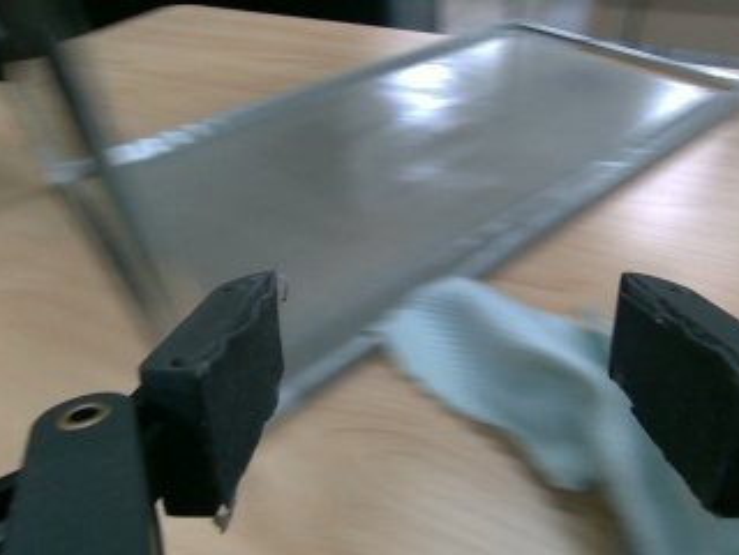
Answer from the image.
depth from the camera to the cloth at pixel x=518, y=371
0.210 meters
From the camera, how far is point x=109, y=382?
0.225 meters
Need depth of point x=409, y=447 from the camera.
0.190 meters
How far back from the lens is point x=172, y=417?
0.067 meters
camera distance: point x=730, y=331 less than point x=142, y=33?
yes
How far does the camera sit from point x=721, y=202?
0.289 meters
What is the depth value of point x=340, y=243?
0.284 meters
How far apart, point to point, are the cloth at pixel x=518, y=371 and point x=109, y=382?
0.176 meters
